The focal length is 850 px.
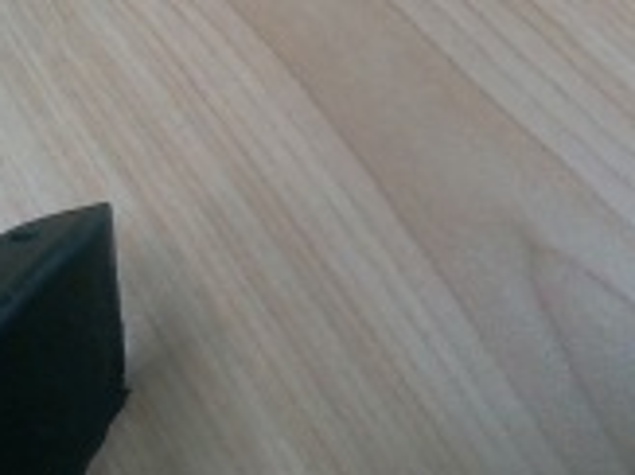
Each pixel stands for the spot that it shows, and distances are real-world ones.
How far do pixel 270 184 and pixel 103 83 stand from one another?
31mm

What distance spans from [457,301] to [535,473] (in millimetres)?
22

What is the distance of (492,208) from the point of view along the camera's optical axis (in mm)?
111

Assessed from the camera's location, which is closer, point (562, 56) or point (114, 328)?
point (114, 328)

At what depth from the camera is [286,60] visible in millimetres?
124

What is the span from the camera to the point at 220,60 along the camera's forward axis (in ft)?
0.41

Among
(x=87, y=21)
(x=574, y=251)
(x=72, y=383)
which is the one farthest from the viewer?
(x=87, y=21)

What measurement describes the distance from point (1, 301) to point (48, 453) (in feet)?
0.05

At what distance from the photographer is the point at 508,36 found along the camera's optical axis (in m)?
0.12

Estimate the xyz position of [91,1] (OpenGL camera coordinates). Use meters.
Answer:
(-0.034, 0.036, -0.131)

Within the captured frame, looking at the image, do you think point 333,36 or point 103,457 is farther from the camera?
point 333,36

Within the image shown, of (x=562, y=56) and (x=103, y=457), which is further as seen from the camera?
(x=562, y=56)

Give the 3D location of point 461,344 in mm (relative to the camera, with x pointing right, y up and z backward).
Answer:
(18, -13, -103)

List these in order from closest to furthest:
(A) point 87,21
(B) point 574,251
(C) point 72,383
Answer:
(C) point 72,383, (B) point 574,251, (A) point 87,21

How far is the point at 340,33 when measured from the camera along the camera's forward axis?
126mm

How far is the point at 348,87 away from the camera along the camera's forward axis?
0.396 ft

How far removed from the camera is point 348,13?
127 mm

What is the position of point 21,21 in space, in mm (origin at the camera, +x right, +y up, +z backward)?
(-45, 33, -130)

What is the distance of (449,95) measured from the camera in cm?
11.9

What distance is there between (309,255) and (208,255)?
0.01 metres

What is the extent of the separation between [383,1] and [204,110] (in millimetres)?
32

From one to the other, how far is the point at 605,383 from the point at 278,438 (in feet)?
0.13

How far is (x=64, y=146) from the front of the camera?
0.392ft
